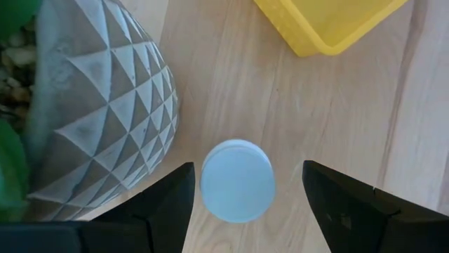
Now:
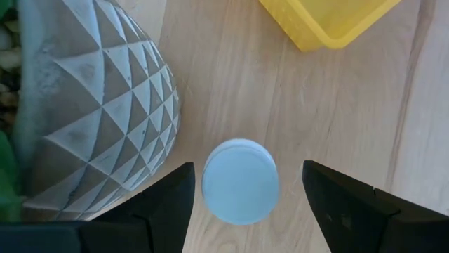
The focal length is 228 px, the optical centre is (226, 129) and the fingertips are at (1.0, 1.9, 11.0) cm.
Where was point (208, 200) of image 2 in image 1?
[206, 199]
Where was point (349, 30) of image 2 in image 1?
[342, 39]
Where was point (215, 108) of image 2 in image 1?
[213, 109]
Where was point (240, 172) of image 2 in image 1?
[237, 169]
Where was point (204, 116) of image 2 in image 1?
[202, 116]
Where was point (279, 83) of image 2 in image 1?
[276, 87]
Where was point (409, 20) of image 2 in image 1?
[401, 31]
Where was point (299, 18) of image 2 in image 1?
[296, 27]
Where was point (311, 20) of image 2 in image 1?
[309, 27]
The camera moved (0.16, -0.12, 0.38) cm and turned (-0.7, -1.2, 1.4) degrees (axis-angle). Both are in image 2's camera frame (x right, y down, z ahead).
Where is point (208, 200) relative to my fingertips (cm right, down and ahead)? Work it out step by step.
Same point in image 1: (206, 199)
Lens distortion: small
With the camera's turn undone = (206, 199) rotated by (0.7, 1.2, -1.4) degrees = (213, 196)
Shift in x = 213 - 208 = 5 px, too small to triangulate
Depth by eye ~ 9.2 cm
Right of the camera = (x - centre x) * depth / focal length = (208 - 226) * 9.2 / 228 = -0.7 cm
Down from the camera = (y - centre y) * depth / focal length = (200 - 129) * 9.2 / 228 = 2.9 cm
Offset = (right, down, depth) - fingertips = (-0.7, 2.9, 9.2) - (1.0, 1.9, 11.0) = (-1.7, 1.0, -1.8) cm
Between the fingers? yes
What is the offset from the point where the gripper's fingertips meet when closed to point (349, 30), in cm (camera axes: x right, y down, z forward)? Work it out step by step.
Same point in image 1: (342, 39)
Lens distortion: small
With the camera's turn undone = (342, 39) rotated by (0.7, 1.2, -1.4) degrees = (346, 32)
Shift in x = 346 - 349 = -3 px, too small to triangulate
Depth by eye ~ 10.7 cm
Right of the camera = (x - centre x) * depth / focal length = (349 - 226) * 10.7 / 228 = 5.8 cm
Down from the camera = (y - centre y) * depth / focal length = (30 - 129) * 10.7 / 228 = -4.6 cm
Offset = (right, down, depth) - fingertips = (5.8, -4.6, 10.7) - (1.0, 1.9, 11.0) = (4.8, -6.5, -0.3) cm
Between the fingers? no
